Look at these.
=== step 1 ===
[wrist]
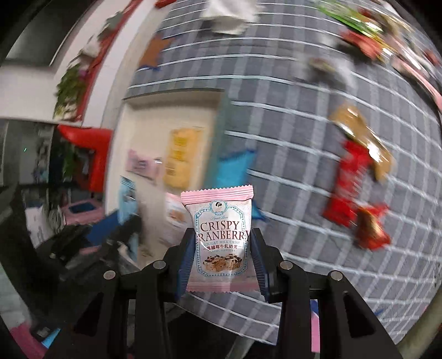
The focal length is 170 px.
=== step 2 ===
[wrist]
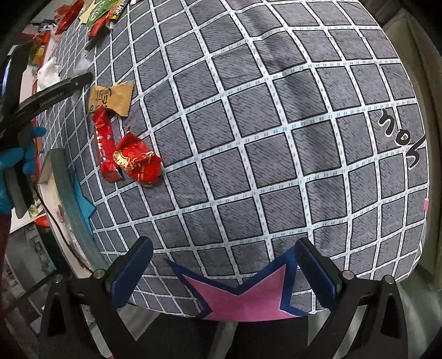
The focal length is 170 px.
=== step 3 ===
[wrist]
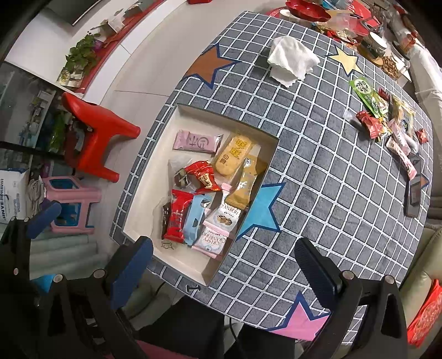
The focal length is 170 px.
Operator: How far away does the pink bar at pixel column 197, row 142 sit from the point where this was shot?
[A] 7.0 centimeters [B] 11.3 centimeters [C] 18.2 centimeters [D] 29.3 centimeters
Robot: [D] 29.3 centimeters
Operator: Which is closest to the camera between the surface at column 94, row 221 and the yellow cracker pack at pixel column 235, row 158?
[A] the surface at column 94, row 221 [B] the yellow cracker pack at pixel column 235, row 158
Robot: [B] the yellow cracker pack at pixel column 235, row 158
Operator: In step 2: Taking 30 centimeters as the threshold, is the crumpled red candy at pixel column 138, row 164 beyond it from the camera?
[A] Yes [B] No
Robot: [B] No
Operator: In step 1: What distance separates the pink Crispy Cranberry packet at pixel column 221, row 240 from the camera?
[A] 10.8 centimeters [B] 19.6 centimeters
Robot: [A] 10.8 centimeters
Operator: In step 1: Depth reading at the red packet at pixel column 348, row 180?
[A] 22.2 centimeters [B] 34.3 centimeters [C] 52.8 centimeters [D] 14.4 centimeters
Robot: [D] 14.4 centimeters
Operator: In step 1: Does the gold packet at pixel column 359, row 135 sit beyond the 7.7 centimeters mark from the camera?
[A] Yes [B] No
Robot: [A] Yes
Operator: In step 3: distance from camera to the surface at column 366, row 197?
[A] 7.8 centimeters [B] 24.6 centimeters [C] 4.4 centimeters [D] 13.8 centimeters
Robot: [B] 24.6 centimeters
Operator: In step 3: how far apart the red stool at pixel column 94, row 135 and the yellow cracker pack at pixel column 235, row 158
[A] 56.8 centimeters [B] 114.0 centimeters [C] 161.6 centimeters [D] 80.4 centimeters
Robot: [D] 80.4 centimeters
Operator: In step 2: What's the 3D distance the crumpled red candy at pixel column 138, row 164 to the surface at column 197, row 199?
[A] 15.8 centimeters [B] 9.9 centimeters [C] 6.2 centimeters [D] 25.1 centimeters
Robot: [C] 6.2 centimeters
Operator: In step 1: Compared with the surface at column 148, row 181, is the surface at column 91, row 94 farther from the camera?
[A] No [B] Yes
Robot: [B] Yes
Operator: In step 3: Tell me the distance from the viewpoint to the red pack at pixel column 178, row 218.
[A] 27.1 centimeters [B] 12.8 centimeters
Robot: [A] 27.1 centimeters
